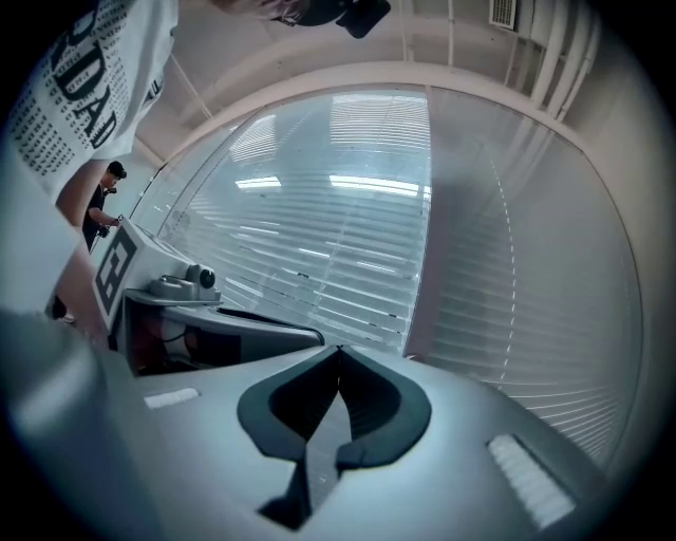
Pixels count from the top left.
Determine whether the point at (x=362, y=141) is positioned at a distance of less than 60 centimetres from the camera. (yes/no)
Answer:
yes
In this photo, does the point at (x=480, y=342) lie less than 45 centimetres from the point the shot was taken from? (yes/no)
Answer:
yes
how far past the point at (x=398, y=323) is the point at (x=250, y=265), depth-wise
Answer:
11.7 centimetres
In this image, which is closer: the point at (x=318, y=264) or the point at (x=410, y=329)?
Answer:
the point at (x=410, y=329)
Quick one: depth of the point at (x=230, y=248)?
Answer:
40.7 centimetres
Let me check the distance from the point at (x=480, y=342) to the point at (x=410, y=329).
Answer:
13.4 centimetres
